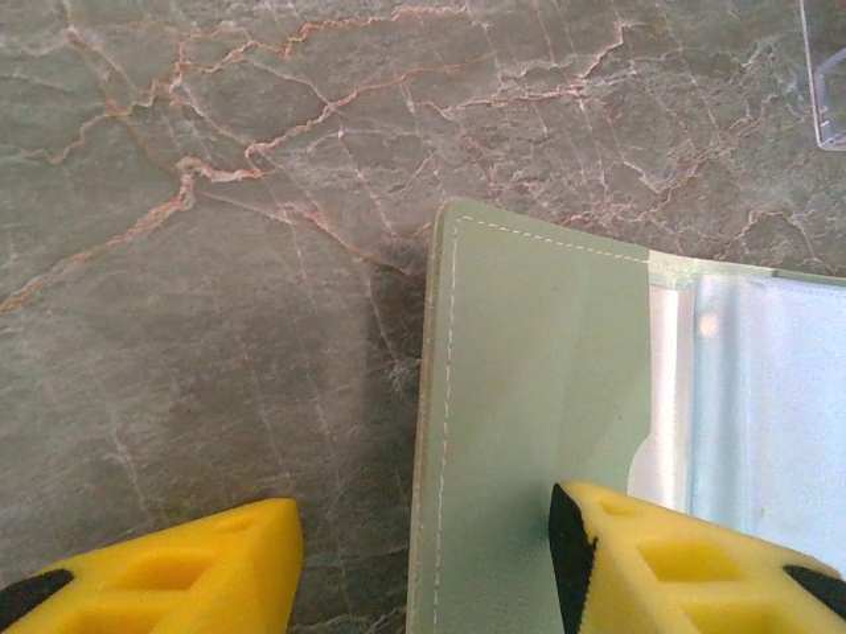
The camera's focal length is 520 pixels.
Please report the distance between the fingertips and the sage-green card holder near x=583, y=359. 47 mm
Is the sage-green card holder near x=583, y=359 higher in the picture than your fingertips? yes
